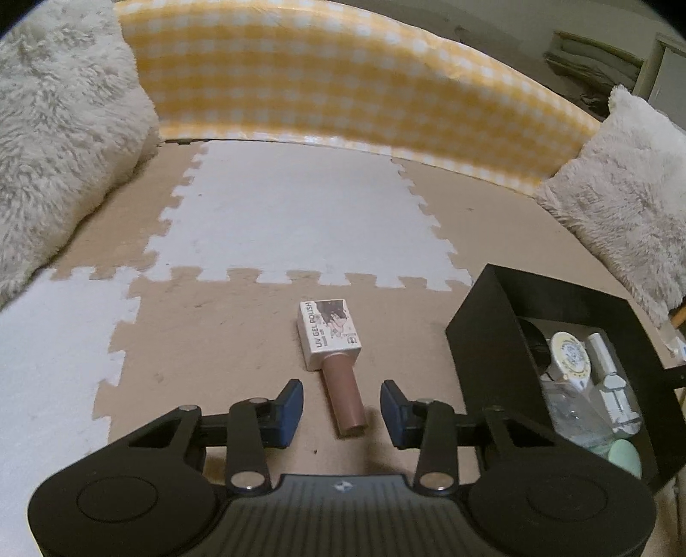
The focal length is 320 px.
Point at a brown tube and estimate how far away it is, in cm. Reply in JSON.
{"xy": [337, 366], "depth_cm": 17.7}
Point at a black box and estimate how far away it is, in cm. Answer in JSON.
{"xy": [494, 360], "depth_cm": 17.2}
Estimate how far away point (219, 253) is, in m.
0.244
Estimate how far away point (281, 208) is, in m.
0.303
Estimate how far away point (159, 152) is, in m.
0.351
